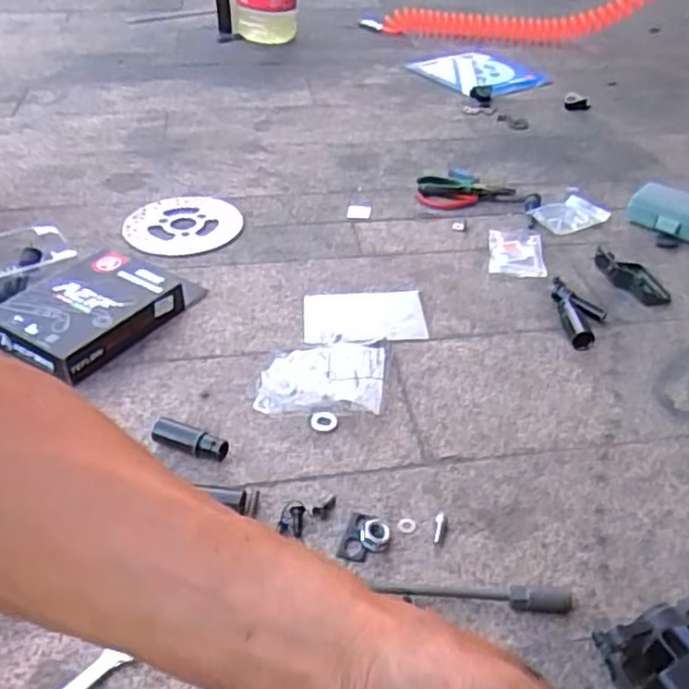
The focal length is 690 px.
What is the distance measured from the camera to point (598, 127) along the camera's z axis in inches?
53.13

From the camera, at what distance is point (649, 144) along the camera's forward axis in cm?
129.3

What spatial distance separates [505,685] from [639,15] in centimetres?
197.2

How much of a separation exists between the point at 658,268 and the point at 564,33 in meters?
1.041

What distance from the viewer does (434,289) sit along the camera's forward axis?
0.916 m

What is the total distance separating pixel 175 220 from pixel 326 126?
0.428 meters

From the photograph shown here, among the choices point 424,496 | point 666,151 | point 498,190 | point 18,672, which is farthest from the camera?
point 666,151

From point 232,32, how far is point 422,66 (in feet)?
1.533

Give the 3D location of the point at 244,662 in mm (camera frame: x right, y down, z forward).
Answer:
(-35, 111, 237)

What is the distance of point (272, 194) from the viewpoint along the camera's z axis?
3.633 ft

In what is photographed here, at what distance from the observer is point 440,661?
21.2 centimetres

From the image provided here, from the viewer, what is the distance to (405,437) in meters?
0.713

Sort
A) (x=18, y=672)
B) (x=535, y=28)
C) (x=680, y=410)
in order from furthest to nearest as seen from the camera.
1. (x=535, y=28)
2. (x=680, y=410)
3. (x=18, y=672)

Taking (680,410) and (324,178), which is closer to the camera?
(680,410)

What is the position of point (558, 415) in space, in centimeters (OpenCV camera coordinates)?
(23.2, 7.7, 73.8)

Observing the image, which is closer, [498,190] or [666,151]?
[498,190]

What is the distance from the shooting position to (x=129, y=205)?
1.057 meters

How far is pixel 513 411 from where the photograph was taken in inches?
29.19

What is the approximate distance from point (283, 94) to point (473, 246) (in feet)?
2.095

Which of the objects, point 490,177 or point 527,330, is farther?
point 490,177

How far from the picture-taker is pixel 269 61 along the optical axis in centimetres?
162.5

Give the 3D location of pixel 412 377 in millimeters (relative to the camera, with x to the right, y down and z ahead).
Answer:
(78, 38, 783)

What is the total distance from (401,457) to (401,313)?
233 millimetres
